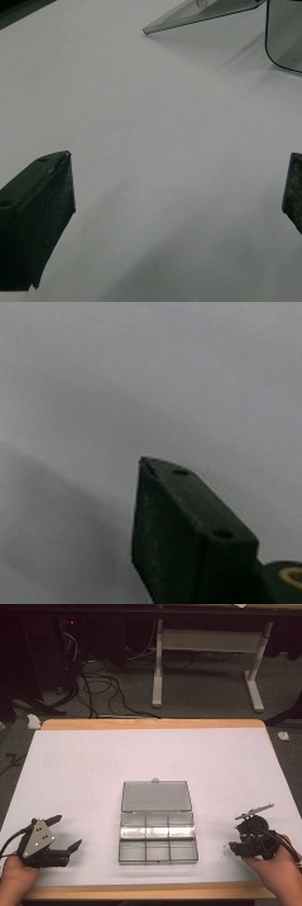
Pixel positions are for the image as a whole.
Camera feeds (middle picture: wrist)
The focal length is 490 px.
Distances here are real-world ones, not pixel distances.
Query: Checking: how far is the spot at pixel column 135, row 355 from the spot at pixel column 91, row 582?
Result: around 0.058 m
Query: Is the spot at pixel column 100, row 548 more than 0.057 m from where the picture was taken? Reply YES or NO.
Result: YES
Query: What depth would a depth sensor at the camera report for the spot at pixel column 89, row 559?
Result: around 0.120 m
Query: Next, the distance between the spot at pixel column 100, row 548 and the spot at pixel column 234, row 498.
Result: around 0.035 m
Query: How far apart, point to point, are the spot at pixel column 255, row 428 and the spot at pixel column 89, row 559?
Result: around 0.053 m
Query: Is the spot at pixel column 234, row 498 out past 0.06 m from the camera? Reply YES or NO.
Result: YES
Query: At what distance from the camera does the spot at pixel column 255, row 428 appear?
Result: around 0.134 m
